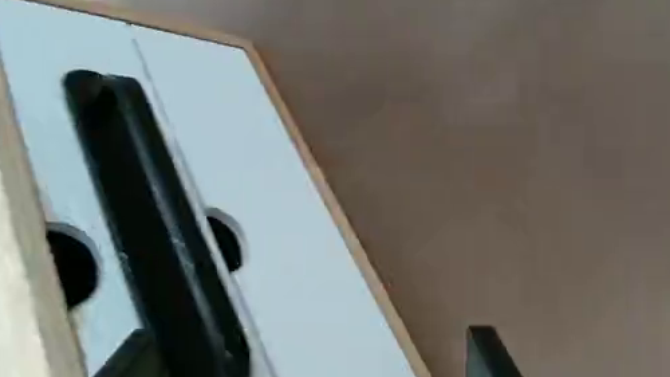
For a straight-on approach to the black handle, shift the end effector 2.8 inches left and 0.1 inches up.
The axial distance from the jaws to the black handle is 2.5 inches.
